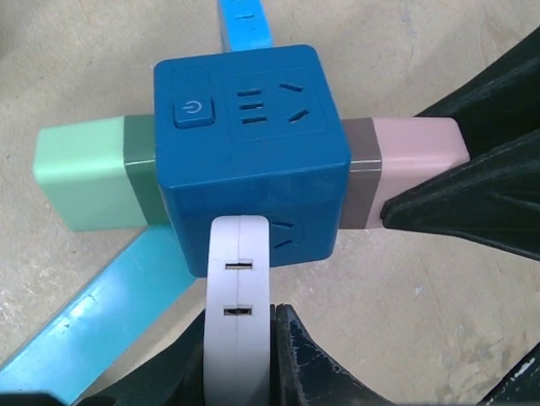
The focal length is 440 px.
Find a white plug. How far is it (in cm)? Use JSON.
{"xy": [239, 255], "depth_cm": 11.7}
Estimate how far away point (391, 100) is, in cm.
26.3
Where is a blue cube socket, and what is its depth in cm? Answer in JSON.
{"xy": [257, 162], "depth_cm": 12.9}
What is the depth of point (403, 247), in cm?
27.4
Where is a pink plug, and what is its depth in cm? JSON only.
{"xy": [408, 149], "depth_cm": 15.0}
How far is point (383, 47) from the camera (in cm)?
25.8
